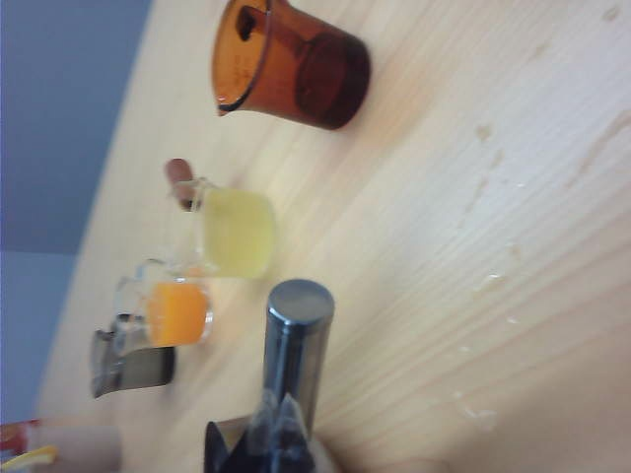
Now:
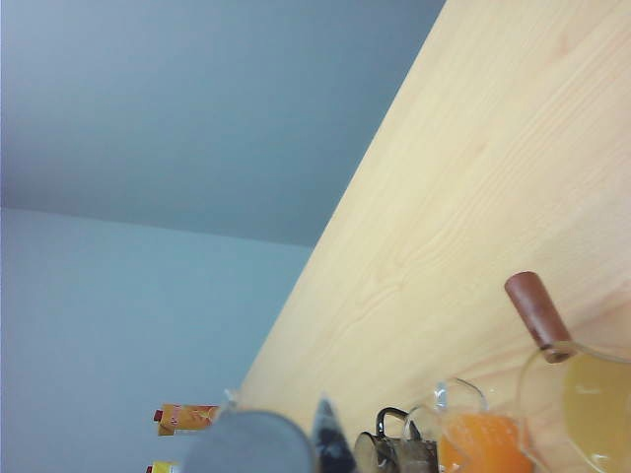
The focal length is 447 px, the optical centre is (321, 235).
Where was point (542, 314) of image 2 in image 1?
[181, 179]
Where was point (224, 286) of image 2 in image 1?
[13, 306]
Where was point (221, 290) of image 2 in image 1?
[9, 310]
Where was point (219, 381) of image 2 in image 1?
[14, 412]
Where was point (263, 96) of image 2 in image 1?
[43, 88]
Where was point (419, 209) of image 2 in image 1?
[153, 154]
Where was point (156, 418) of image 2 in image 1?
out of view
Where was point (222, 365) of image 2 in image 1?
[16, 393]
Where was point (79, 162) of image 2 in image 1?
out of view
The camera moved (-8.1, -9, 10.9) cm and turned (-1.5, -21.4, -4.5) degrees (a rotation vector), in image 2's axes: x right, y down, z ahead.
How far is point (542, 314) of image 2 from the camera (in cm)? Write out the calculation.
In image 1: (181, 179)
Lens distortion: small
With the camera's turn undone = (181, 179) rotated by (1.5, 21.4, 4.5) degrees = (357, 166)
Shift in x = 357 - 542 = -185 px
Pixels from centre = 357 - 321 = 36 px
Depth = (focal length * move right - pixels from centre * move ahead) / shift = (447 * (-8.1) - 36 * 10.9) / (-185) = (-3620.7 - 392.4) / (-185) = -4013.1 / (-185) = 21.7 cm
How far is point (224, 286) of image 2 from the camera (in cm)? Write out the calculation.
In image 1: (13, 306)
Lens distortion: small
With the camera's turn undone = (13, 306) rotated by (1.5, 21.4, 4.5) degrees = (214, 269)
Shift in y = 269 - 286 = -17 px
Pixels from centre = 269 - 235 = 34 px
Depth = (focal length * move down - pixels from centre * move ahead) / shift = (447 * (-9) - 34 * 10.9) / (-17) = (-4023 - 370.6) / (-17) = -4393.6 / (-17) = 258.4 cm
